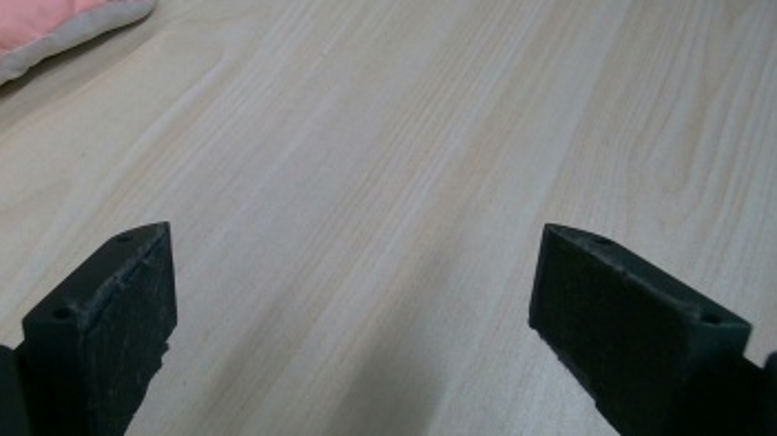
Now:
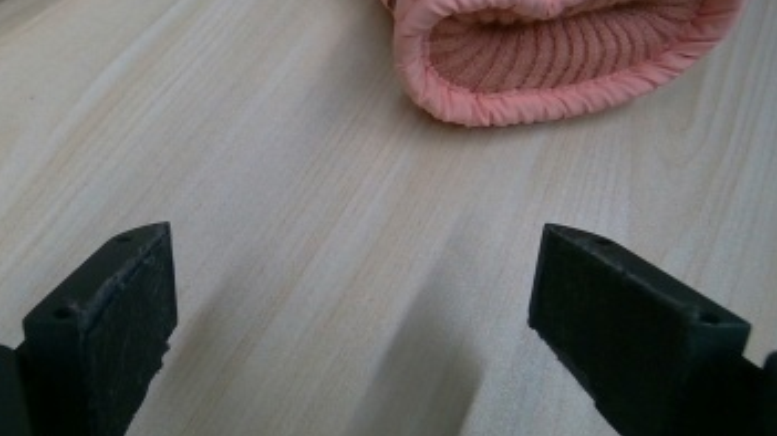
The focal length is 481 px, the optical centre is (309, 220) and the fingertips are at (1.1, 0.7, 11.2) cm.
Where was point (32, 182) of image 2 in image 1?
[80, 230]
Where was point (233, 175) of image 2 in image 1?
[258, 226]
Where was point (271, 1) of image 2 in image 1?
[295, 68]
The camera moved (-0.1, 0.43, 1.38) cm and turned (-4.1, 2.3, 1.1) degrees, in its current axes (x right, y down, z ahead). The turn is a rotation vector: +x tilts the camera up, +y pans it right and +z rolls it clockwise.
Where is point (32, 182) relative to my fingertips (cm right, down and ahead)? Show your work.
Match in image 1: (80, 230)
Lens distortion: small
Corrected for the turn = (80, 230) rotated by (4.1, -2.3, -1.1) degrees = (56, 200)
Disparity in x = 56 − 32 = 24 px
Pixels from centre = 56 − 309 = -253 px
Depth = (focal length × move right − pixels from centre × move ahead) / disparity = (481 × (-0.1) − (-253) × 1.38) / 24 = (-48.1 − (-349.14)) / 24 = 301.04 / 24 = 12.5 cm
Right of the camera = (x − centre x) × depth / focal length = (32 − 309) × 12.5 / 481 = -7.2 cm
Down from the camera = (y − centre y) × depth / focal length = (182 − 220) × 12.5 / 481 = -1.0 cm
From the fingertips = (right, down, depth) − fingertips = (-7.2, -1.0, 12.5) − (1.1, 0.7, 11.2) = (-8.3, -1.7, 1.3) cm
Between the fingers? no
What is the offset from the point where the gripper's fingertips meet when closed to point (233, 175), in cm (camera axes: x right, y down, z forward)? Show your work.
Match in image 1: (258, 226)
Lens distortion: small
Corrected for the turn = (258, 226) rotated by (4.1, -2.3, -1.1) degrees = (238, 193)
Disparity in y = 193 − 175 = 18 px
Pixels from centre = 193 − 220 = -27 px
Depth = (focal length × move down − pixels from centre × move ahead) / disparity = (481 × 0.43 − (-27) × 1.38) / 18 = (206.83 − (-37.26)) / 18 = 244.09 / 18 = 13.6 cm
Right of the camera = (x − centre x) × depth / focal length = (233 − 309) × 13.6 / 481 = -2.1 cm
Down from the camera = (y − centre y) × depth / focal length = (175 − 220) × 13.6 / 481 = -1.3 cm
From the fingertips = (right, down, depth) − fingertips = (-2.1, -1.3, 13.6) − (1.1, 0.7, 11.2) = (-3.2, -2.0, 2.4) cm
Between the fingers? no
